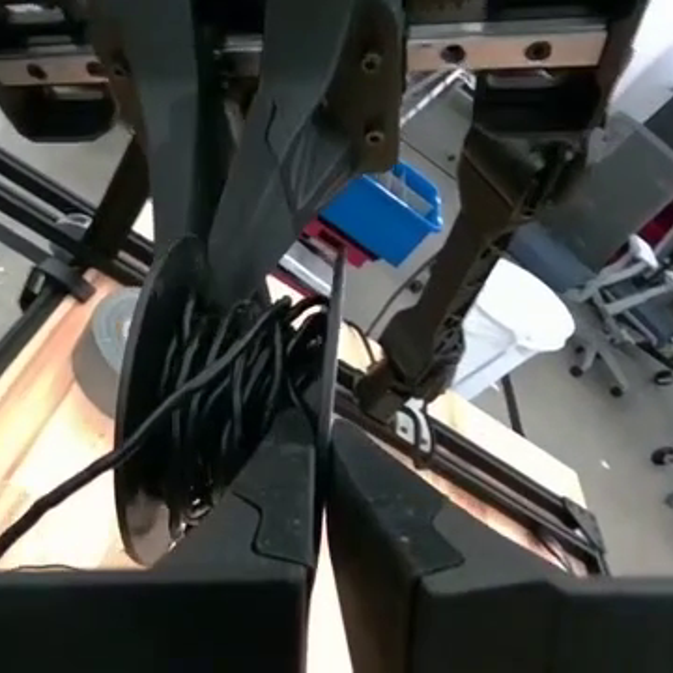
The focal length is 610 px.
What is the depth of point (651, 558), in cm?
251.8
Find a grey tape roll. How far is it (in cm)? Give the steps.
Pixel: (98, 356)
Endpoints: (90, 401), (112, 294)
Span in the image = sqrt((112 - 90)^2 + (401 - 294)^2) = 109 px
Actual span: about 9.9 cm
Distance = focal length * actual span / span in the image = 610 * 9.9 / 109 = 55.4 cm
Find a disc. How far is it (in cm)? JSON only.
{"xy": [176, 272], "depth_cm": 12.6}
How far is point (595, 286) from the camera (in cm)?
293.8
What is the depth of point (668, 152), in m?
2.587
